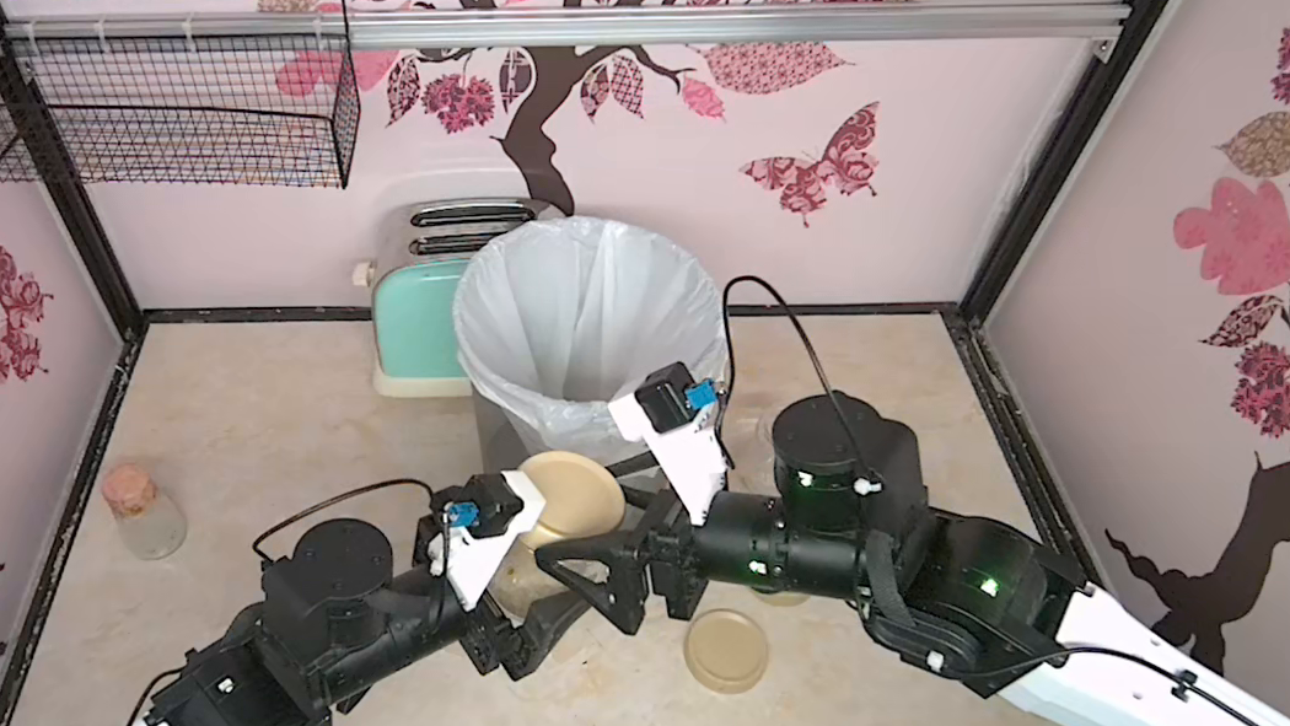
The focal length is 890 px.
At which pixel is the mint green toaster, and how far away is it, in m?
(415, 290), 1.025 m
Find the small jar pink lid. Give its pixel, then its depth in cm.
(148, 516), 93.8 cm
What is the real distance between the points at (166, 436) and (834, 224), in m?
0.907
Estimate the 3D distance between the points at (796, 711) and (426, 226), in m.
0.690
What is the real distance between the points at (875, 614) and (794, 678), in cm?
47.6
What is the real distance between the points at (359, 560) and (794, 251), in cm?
86.5
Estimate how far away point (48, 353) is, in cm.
106.4
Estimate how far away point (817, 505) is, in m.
0.473
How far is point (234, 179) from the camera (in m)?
0.889
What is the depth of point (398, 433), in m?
1.105
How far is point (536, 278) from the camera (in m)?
0.943
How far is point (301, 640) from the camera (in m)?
0.492
